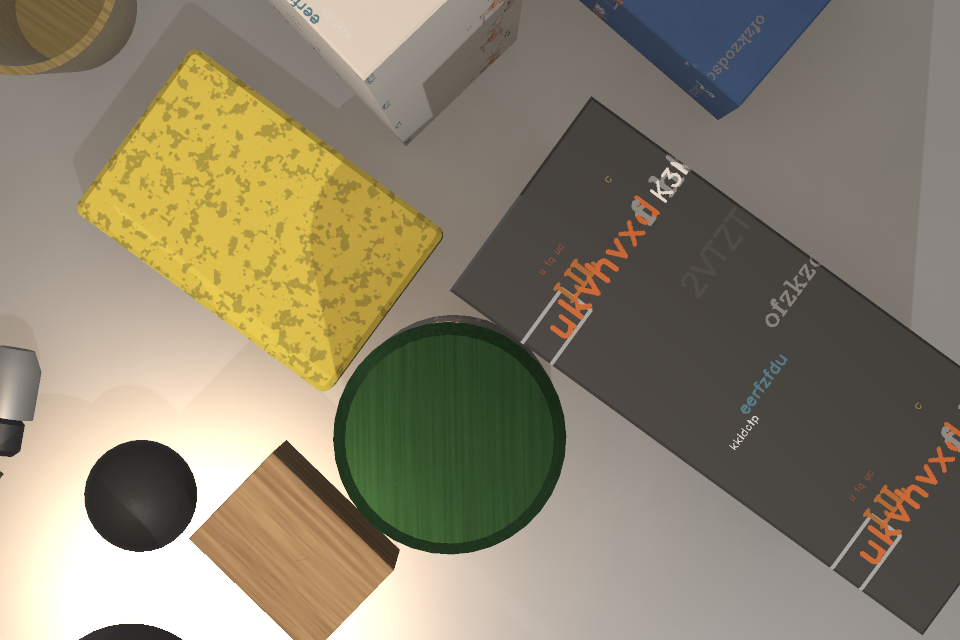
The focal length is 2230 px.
From the ball located at (140, 495) to the can located at (450, 435) it is 5.2 inches.
The photo places the box located at (735, 357) at a depth of 23.3 inches.
Depth-wise, of the can located at (450, 435) and the spot at pixel (53, 95), the nearer is the can located at (450, 435).
The distance from the sponge located at (259, 220) to the box located at (735, 357) is 9.8 inches.
The distance from the camera to the sponge located at (259, 220) is 31.1 inches.
The estimated depth of the ball located at (140, 495) from the camera is 30.6 inches.
From the viewpoint of this photo, the spot at pixel (301, 215) is 31.1 inches away.
Going straight from the spot at pixel (53, 95) to the spot at pixel (870, 635) covers 14.1 inches.
